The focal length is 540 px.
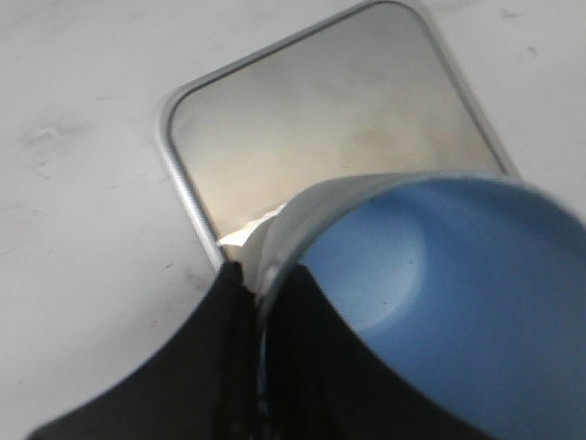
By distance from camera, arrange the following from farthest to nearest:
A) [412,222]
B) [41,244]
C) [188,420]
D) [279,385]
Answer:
[41,244] > [412,222] > [279,385] > [188,420]

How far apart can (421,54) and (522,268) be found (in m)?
0.13

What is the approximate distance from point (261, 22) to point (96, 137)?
108 millimetres

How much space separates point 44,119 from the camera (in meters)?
0.27

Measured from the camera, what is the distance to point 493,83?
307 mm

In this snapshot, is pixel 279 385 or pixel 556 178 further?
pixel 556 178

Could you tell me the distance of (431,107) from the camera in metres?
0.26

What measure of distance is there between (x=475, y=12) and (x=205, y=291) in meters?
0.22

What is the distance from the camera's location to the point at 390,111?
0.26 m

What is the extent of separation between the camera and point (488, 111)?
30.5 cm

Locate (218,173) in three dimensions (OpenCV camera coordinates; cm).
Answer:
(-3.4, -2.1, 24.2)

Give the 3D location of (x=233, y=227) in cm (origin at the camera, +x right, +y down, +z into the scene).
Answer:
(-2.6, 0.3, 24.2)

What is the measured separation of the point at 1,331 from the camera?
26.1 centimetres

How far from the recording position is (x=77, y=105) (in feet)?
0.90

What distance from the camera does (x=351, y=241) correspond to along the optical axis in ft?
0.63

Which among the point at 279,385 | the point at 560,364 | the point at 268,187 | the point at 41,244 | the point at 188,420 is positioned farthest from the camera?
the point at 41,244

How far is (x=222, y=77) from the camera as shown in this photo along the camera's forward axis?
0.809ft

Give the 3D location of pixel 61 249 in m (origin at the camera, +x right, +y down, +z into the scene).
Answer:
(-0.115, 0.015, 0.268)

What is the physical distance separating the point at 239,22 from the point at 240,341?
238 millimetres

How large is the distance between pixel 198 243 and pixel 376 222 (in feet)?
0.38

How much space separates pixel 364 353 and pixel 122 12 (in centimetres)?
25.8

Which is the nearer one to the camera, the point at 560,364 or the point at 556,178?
the point at 560,364

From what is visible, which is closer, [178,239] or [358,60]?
[358,60]
